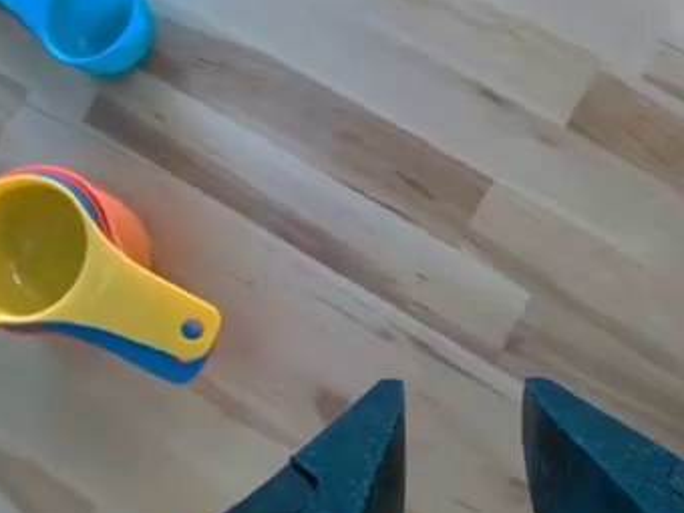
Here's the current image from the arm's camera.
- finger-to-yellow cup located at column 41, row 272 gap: 0.31 metres
